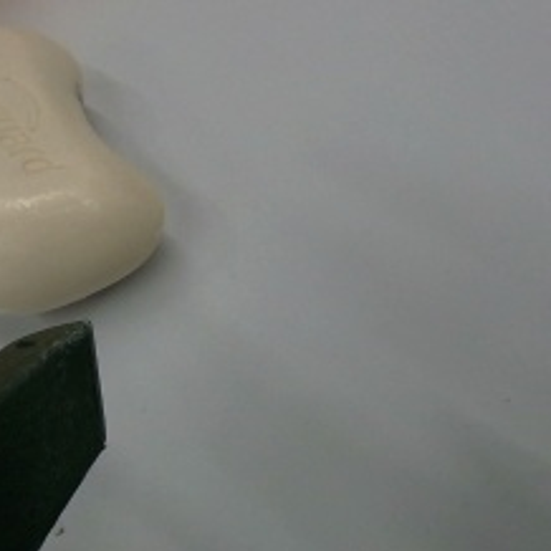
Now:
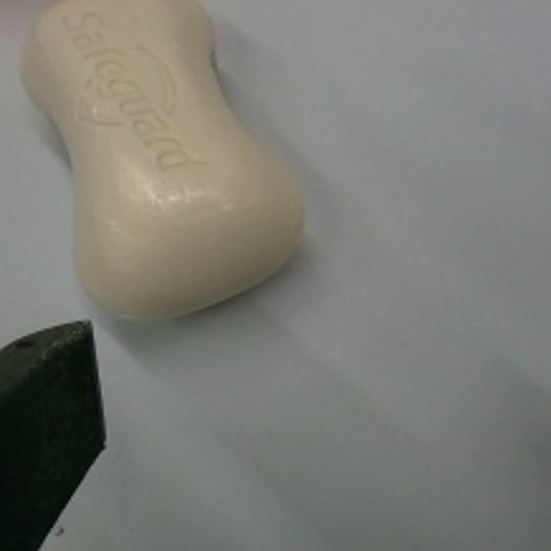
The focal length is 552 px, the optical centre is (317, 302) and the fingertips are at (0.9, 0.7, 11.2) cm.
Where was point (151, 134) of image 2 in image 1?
[16, 146]
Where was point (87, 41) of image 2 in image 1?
out of view
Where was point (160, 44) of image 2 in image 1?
[25, 75]
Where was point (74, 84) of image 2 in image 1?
out of view
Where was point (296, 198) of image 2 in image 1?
[154, 198]
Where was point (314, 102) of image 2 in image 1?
[176, 129]
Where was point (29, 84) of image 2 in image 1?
out of view
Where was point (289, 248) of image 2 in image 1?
[152, 241]
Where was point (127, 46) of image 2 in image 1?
out of view
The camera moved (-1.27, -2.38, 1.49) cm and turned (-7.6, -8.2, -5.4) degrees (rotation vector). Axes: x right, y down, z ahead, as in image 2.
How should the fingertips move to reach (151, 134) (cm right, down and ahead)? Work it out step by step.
Same point in image 1: (16, 146)
Lens distortion: small
With the camera's turn undone = (16, 146) rotated by (7.6, 8.2, 5.4) degrees = (119, 52)
Parallax in y = 52 - 134 = -82 px
Pixels from centre = 52 - 302 = -250 px
Depth = (focal length × move down - pixels from centre × move ahead) / parallax = (552 × (-2.38) - (-250) × 1.49) / (-82) = (-1313.76 - (-372.5)) / (-82) = -941.26 / (-82) = 11.5 cm
Right of the camera = (x - centre x) × depth / focal length = (151 - 317) × 11.5 / 552 = -3.5 cm
Down from the camera = (y - centre y) × depth / focal length = (134 - 302) × 11.5 / 552 = -3.5 cm
Offset = (right, down, depth) - fingertips = (-3.5, -3.5, 11.5) - (0.9, 0.7, 11.2) = (-4.4, -4.2, 0.3) cm
Would the fingertips close on that exact spot? no
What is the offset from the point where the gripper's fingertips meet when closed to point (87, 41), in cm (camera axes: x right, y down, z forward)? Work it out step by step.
Same point in image 1: out of view, so can't triangulate
Estimated depth ≈ 12.5 cm
Right of the camera = (x - centre x) × depth / focal length = (87 - 317) × 12.5 / 552 = -5.2 cm
Down from the camera = (y - centre y) × depth / focal length = (41 - 302) × 12.5 / 552 = -5.9 cm
Offset = (right, down, depth) - fingertips = (-5.2, -5.9, 12.5) - (0.9, 0.7, 11.2) = (-6.1, -6.6, 1.3) cm
Would the fingertips close on that exact spot? no
